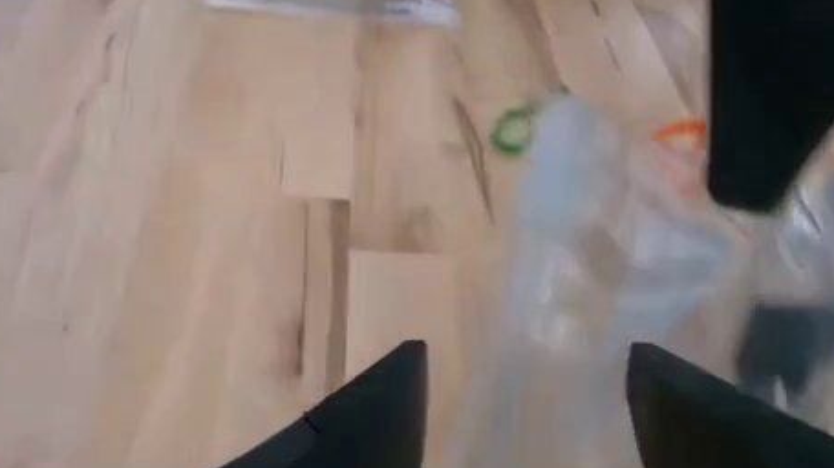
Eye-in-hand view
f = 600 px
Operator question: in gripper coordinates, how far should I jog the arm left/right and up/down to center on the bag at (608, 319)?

Right by 5.0 centimetres, down by 6.0 centimetres

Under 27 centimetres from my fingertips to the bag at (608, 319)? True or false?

True

